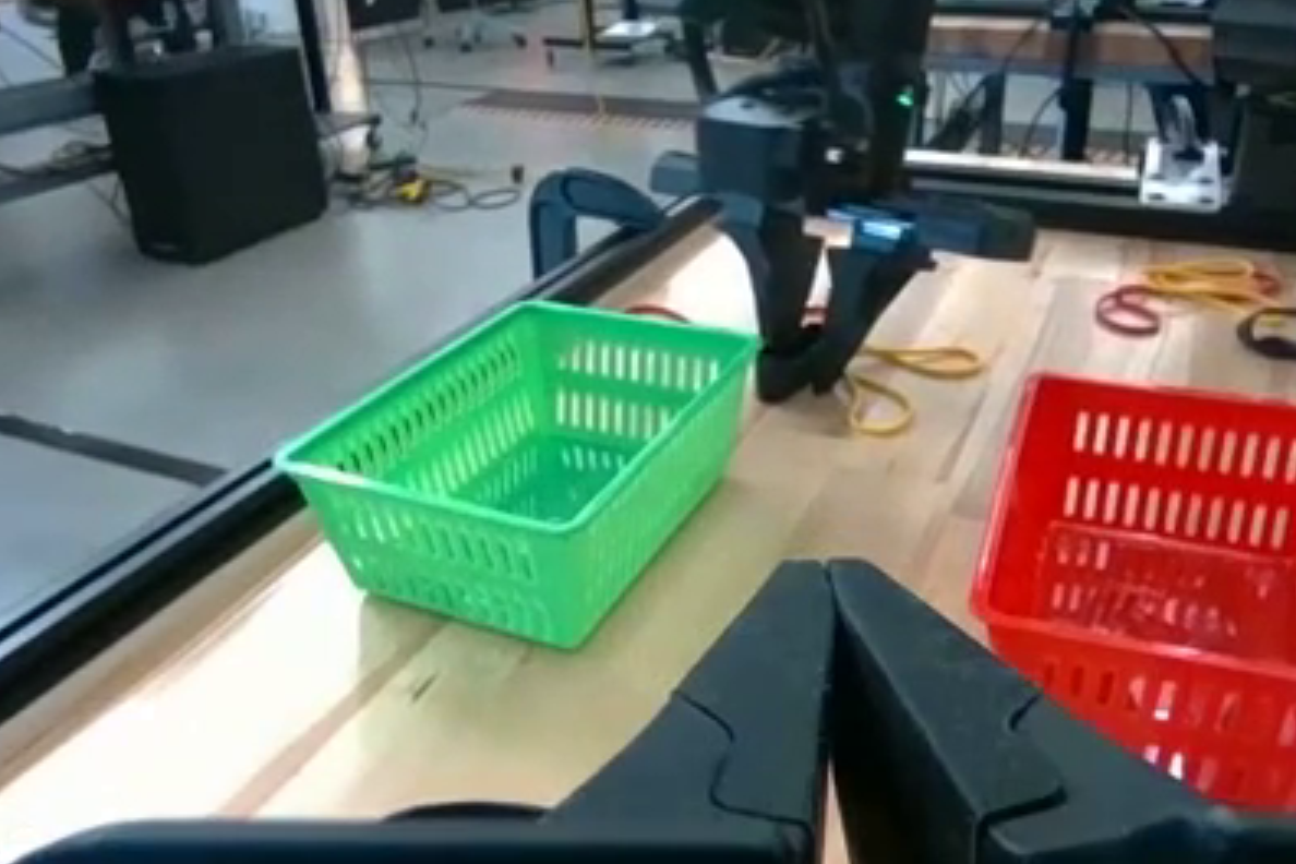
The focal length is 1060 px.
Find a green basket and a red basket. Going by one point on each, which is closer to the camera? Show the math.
Green basket: pixel (515, 469), depth ~ 43.6 cm
Red basket: pixel (1206, 597), depth ~ 35.7 cm
Depths: 35.7 < 43.6
Closer: red basket
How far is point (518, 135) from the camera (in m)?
4.661
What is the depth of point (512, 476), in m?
0.435
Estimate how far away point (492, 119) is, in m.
4.971
